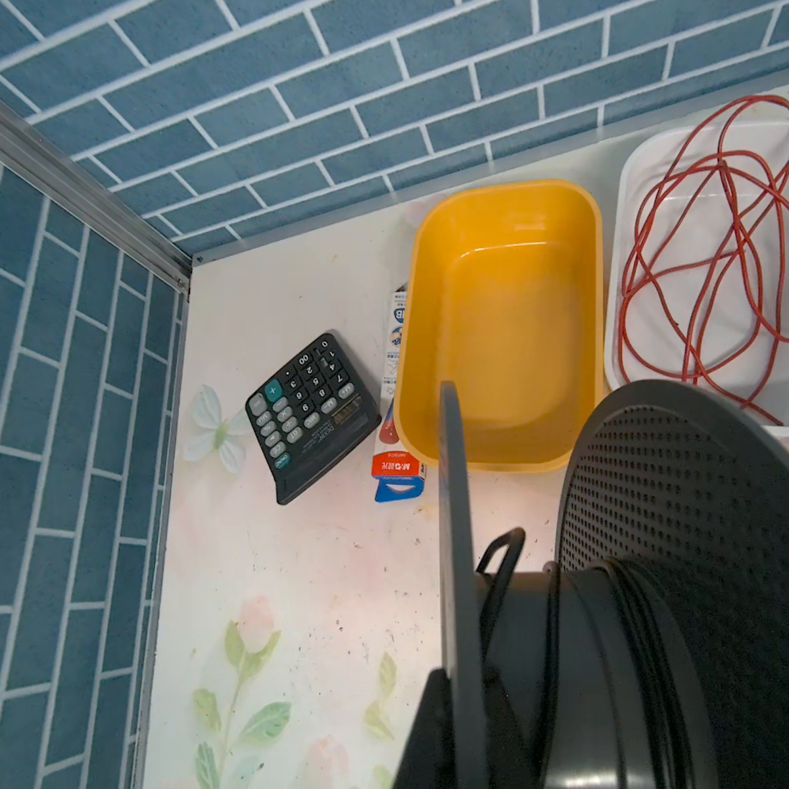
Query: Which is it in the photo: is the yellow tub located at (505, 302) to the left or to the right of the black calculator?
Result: right
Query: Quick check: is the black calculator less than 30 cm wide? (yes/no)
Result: Yes
